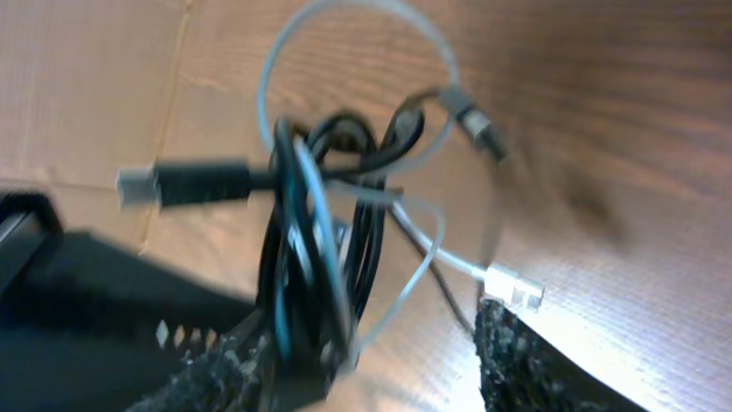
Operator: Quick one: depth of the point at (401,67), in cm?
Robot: Somewhere near 32.6 centimetres.
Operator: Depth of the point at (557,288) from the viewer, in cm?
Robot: It's about 22.1 centimetres away.
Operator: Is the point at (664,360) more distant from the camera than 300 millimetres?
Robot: no
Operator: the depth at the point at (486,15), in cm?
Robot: Close to 27.0 centimetres.
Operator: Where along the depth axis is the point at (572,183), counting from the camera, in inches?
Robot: Its depth is about 8.7 inches.
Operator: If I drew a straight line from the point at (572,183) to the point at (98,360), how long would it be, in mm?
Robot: 231 millimetres
